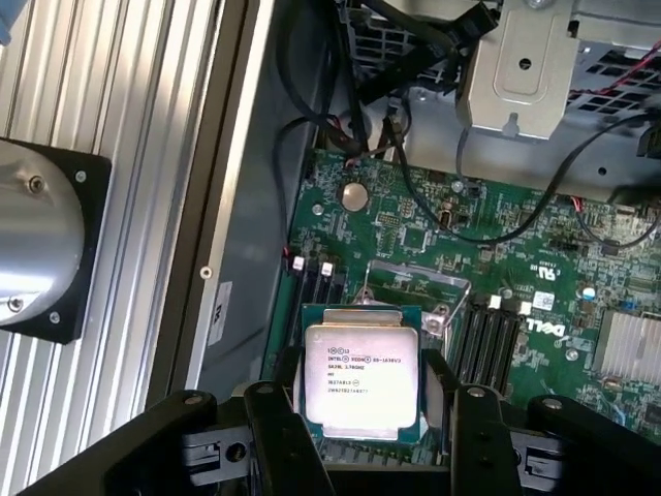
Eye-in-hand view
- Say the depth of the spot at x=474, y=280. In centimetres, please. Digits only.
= 28.7
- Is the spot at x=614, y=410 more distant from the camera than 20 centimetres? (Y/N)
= Y
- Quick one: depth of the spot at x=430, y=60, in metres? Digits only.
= 0.237
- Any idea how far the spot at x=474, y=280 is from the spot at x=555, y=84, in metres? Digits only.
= 0.135
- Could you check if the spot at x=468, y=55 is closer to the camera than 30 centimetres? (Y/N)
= Y
